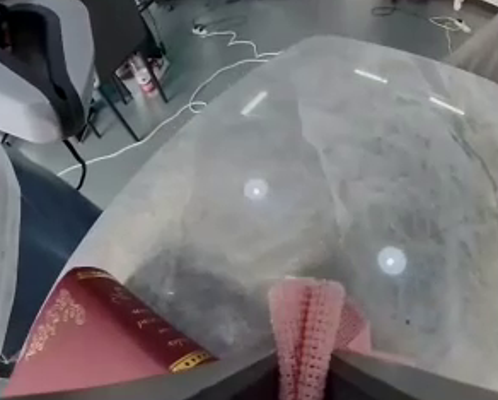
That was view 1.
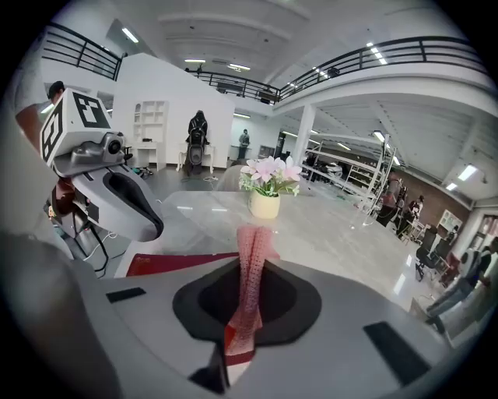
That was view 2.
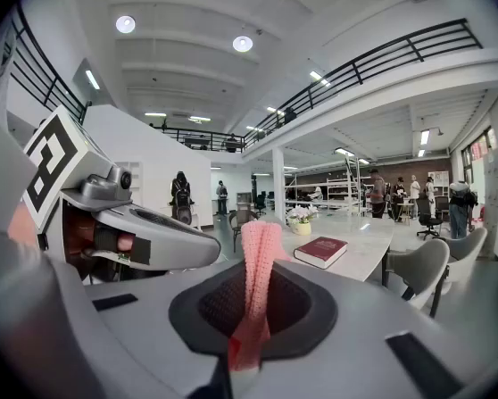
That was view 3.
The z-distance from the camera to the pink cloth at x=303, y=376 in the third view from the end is 8 centimeters.
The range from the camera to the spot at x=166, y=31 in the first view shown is 225 centimeters.
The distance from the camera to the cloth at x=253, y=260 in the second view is 8 centimeters.
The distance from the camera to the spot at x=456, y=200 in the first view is 14 centimeters.
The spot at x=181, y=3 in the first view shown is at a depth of 266 centimeters.
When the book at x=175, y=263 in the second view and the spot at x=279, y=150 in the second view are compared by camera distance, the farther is the spot at x=279, y=150 in the second view.
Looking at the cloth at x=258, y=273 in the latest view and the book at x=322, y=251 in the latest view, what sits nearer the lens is the cloth.
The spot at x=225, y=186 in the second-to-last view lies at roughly 74 centimeters from the camera.
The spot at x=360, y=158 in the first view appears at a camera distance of 18 centimeters.
